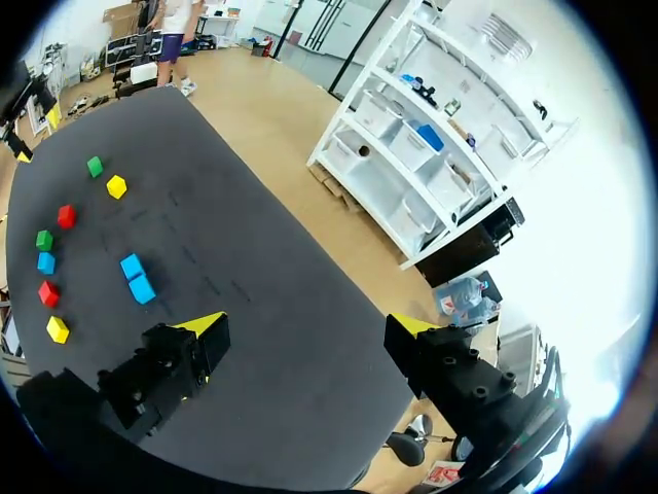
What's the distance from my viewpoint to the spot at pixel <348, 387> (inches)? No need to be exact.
Somewhere near 13 inches.
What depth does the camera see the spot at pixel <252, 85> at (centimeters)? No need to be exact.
I'd say 210 centimeters.
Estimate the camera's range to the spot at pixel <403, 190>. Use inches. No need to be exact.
The camera is 69 inches from the spot at pixel <403, 190>.
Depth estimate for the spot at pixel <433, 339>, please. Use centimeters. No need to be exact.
Around 7 centimeters.
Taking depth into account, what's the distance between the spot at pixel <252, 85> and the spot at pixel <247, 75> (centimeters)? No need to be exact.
approx 41 centimeters
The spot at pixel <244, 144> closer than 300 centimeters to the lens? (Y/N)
Y
